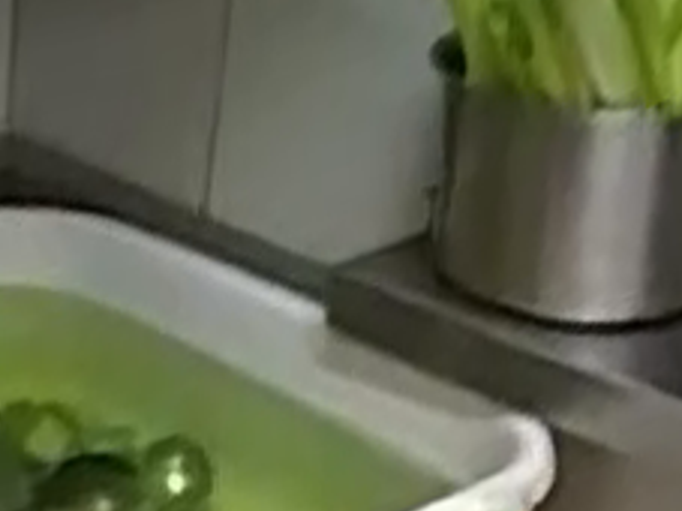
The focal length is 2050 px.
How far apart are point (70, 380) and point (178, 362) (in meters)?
0.060

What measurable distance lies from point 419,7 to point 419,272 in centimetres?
14.9

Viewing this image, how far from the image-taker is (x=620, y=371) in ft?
3.332

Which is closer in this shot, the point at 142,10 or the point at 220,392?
the point at 220,392

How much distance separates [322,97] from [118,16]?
0.151m

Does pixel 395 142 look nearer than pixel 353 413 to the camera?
No

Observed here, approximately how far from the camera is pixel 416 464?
100.1cm

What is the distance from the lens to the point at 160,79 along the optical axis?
1.329 m

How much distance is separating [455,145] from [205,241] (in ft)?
0.698

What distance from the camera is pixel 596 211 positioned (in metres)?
0.975

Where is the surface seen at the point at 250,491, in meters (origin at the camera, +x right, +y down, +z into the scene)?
(-0.045, 0.117, 1.016)

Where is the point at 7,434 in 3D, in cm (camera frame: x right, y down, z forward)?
(-16.9, 9.1, 103.3)

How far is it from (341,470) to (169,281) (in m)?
0.184

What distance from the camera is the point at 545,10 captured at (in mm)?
899

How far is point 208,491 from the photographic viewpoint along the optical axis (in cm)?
100.5

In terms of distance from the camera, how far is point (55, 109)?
1329mm

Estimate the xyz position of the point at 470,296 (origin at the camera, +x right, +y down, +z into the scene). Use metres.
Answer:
(0.064, 0.020, 1.030)

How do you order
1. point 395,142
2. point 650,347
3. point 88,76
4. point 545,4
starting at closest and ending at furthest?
1. point 545,4
2. point 650,347
3. point 395,142
4. point 88,76

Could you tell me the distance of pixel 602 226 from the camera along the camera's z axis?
980 mm

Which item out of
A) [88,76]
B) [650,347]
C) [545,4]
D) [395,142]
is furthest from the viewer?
[88,76]

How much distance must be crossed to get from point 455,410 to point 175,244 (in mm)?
218

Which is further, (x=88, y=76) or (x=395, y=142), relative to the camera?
(x=88, y=76)

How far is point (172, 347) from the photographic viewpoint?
43.79 inches
